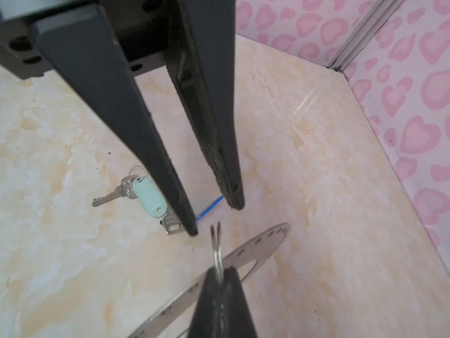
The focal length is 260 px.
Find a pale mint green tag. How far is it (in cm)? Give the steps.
Position in the image: (151, 198)
Edges: (137, 178), (163, 216)
Span in the image = √((163 - 137)² + (216 - 178)²) = 46 px
Physical span ≈ 4.8 cm
Distance from the camera = focal length · physical span / span in the image = 260 · 4.8 / 46 = 27.1 cm
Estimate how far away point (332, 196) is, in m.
0.40
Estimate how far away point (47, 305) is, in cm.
20.3
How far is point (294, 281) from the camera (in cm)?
29.3
